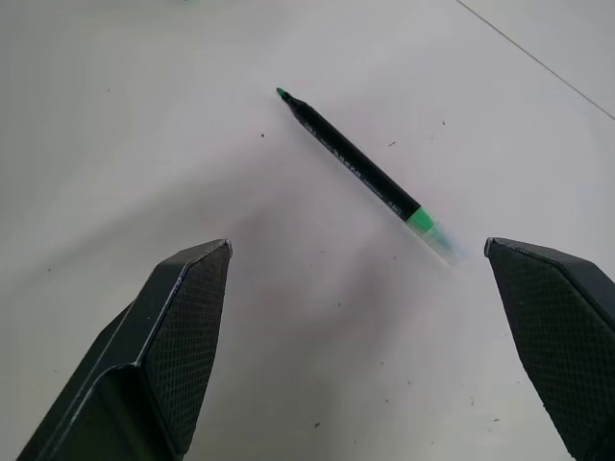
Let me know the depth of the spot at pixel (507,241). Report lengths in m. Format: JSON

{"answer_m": 0.096}

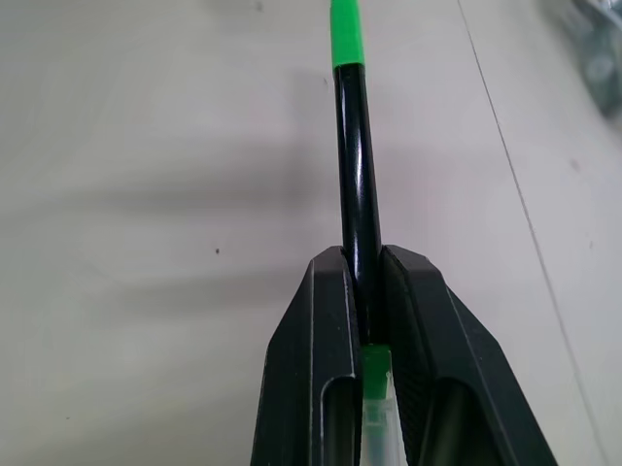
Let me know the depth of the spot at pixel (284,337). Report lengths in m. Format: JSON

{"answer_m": 0.065}

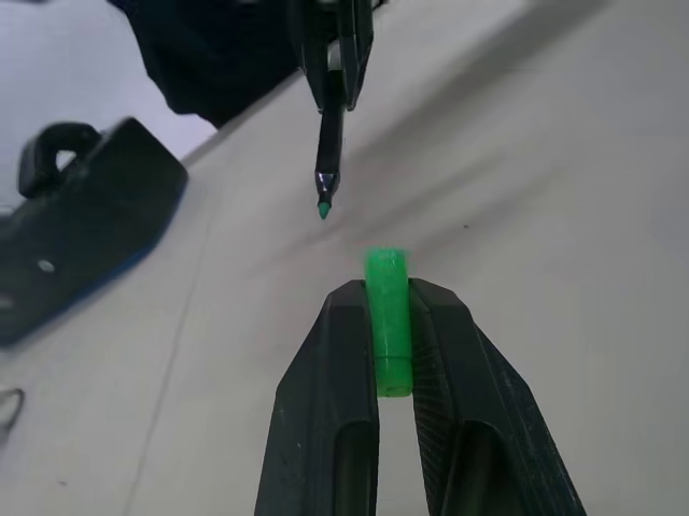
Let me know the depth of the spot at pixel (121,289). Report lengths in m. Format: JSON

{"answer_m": 0.486}

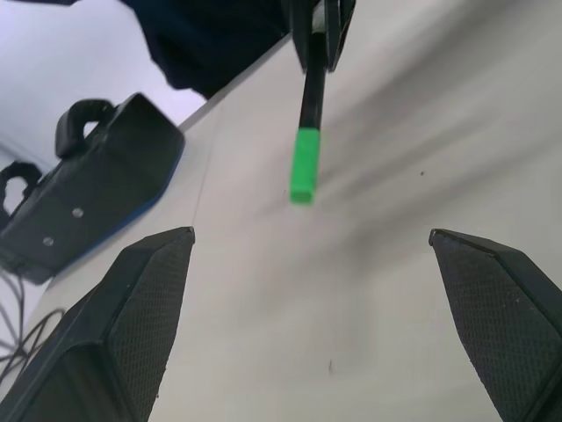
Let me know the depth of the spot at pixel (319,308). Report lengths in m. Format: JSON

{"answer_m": 0.193}

